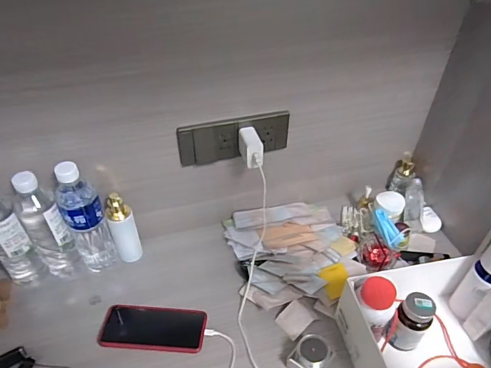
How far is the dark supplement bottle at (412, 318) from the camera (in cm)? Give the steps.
Endpoints: (420, 292), (405, 351)
Real size ≈ 9.8 cm
Size in pixels = √((420 - 405)² + (351 - 292)²) = 61 px
Focal length ≈ 420 px
Distance from the camera = focal length · real size / size in pixels = 420 · 9.8 / 61 = 67.5 cm
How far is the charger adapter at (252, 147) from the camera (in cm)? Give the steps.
Endpoints: (249, 126), (253, 169)
Real size ≈ 7.4 cm
Size in pixels = √((253 - 249)² + (169 - 126)²) = 43 px
Distance from the camera = focal length · real size / size in pixels = 420 · 7.4 / 43 = 72.3 cm
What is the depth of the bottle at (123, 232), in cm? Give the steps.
Endpoints: (113, 192), (133, 262)
Real size ≈ 13.2 cm
Size in pixels = √((133 - 113)² + (262 - 192)²) = 73 px
Distance from the camera = focal length · real size / size in pixels = 420 · 13.2 / 73 = 75.9 cm
